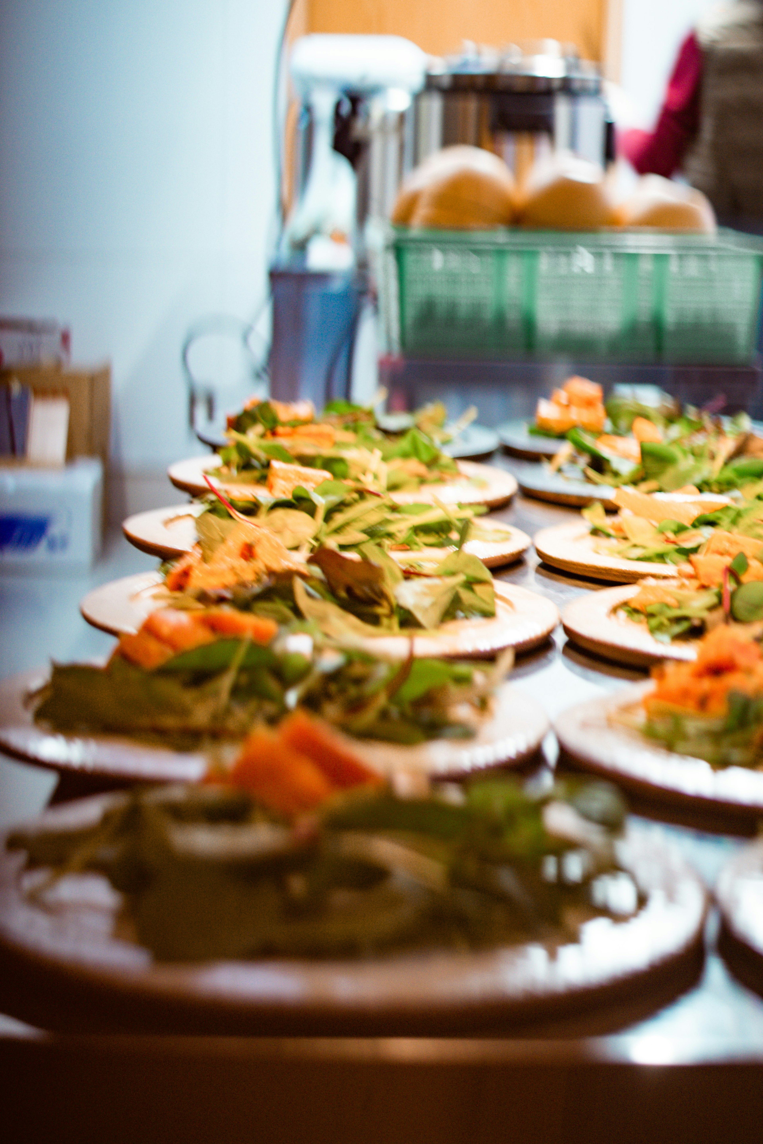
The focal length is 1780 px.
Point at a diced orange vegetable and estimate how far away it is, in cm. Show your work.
Position in the image: (279, 775)
Opposite edges: (241, 752), (321, 801)
Size in pixels = sqrt((321 - 241)**2 + (801 - 752)**2) = 94 px
Real size ~ 3.7 cm
Depth = focal length * real size / size in pixels = 1780 * 3.7 / 94 = 70.1 cm
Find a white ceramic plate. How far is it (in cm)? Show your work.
Position in the image: (447, 641)
Opposite edges: (80, 603), (550, 630)
Size in pixels = sqrt((550 - 80)**2 + (630 - 603)**2) = 471 px
Real size ~ 25.7 cm
Depth = focal length * real size / size in pixels = 1780 * 25.7 / 471 = 97.1 cm
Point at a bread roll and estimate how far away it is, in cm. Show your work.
Position in the image: (456, 191)
Opposite edges: (395, 203), (513, 182)
Size in pixels = sqrt((513 - 395)**2 + (203 - 182)**2) = 120 px
Real size ~ 11.2 cm
Depth = focal length * real size / size in pixels = 1780 * 11.2 / 120 = 166.1 cm
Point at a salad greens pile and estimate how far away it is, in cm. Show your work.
Position in the image: (351, 870)
Opposite edges: (31, 865), (621, 870)
Size in pixels = sqrt((621 - 31)**2 + (870 - 865)**2) = 590 px
Real size ~ 22.1 cm
Depth = focal length * real size / size in pixels = 1780 * 22.1 / 590 = 66.7 cm
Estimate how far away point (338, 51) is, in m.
2.15
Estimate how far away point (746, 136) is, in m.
2.16
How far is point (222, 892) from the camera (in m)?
0.66
